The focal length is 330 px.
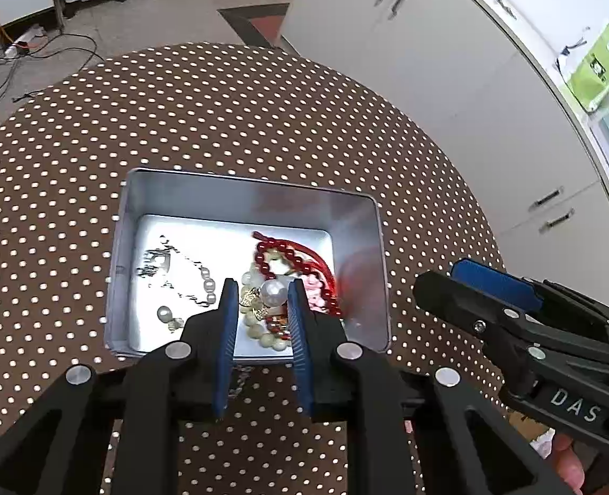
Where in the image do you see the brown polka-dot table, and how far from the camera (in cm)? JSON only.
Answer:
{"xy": [210, 109], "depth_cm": 27.1}

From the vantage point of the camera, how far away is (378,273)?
218 mm

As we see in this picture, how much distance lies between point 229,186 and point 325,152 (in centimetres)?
13.2

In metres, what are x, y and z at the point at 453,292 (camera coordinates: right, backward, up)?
(0.075, -0.153, -0.024)

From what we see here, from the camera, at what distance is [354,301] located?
238 mm

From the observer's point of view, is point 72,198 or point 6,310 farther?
point 72,198

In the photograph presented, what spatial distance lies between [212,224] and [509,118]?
857 mm

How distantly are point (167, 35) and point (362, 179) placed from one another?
1.380 meters

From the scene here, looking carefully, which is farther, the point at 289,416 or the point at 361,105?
the point at 361,105

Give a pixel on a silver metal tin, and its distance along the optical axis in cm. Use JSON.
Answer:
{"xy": [247, 194], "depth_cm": 21.2}

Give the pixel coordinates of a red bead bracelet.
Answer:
(300, 258)

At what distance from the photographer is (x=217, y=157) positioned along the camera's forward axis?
25.9 centimetres

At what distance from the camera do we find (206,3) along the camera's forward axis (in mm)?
1303

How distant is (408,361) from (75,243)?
0.286m

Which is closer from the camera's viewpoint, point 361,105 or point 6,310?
point 6,310

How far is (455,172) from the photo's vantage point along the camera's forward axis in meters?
0.368

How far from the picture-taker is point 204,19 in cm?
126.1

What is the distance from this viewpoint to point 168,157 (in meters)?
0.244

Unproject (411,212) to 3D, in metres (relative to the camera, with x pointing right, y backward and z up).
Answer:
(0.107, -0.318, 0.033)

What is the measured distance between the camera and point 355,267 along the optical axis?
0.242m

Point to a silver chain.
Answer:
(178, 263)
